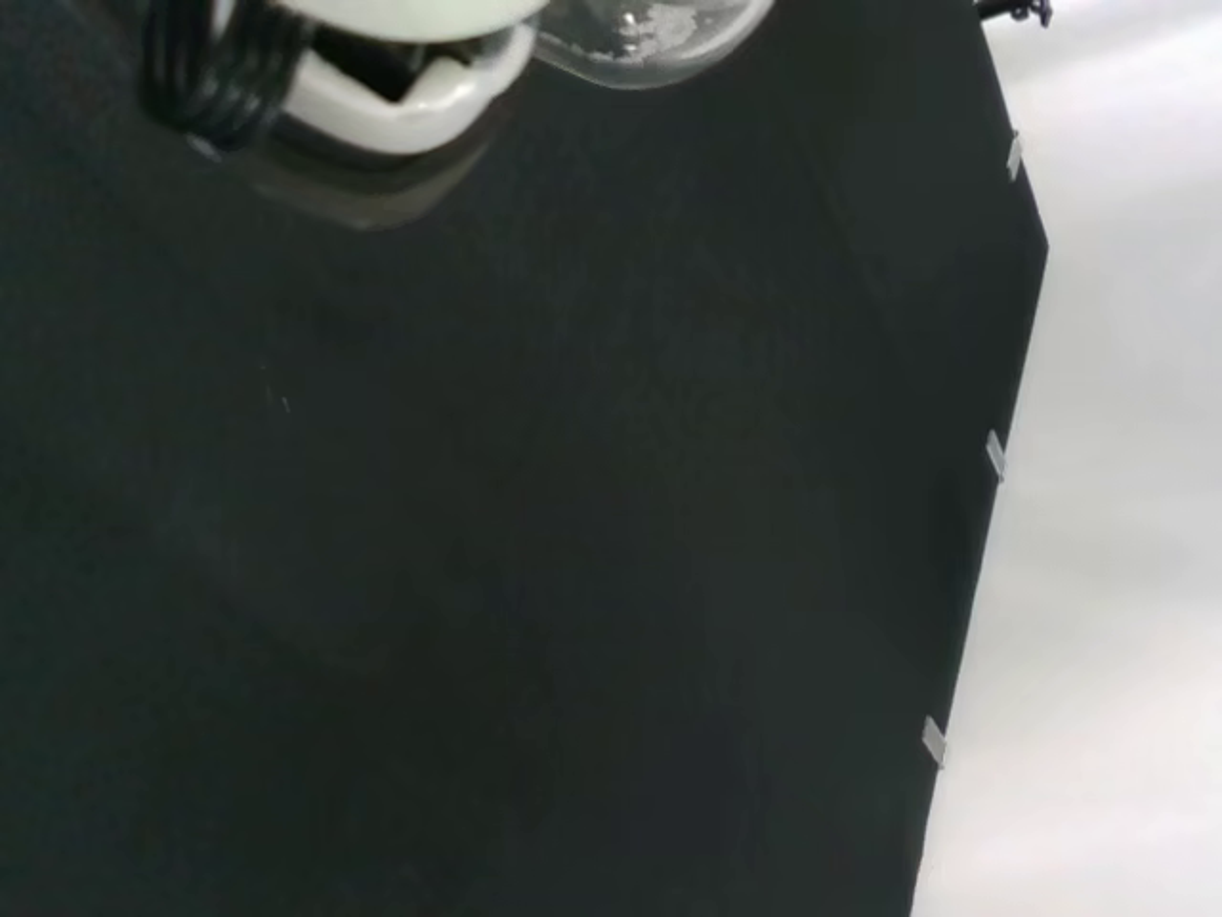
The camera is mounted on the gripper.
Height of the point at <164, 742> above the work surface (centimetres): 0.0
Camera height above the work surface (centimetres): 29.7
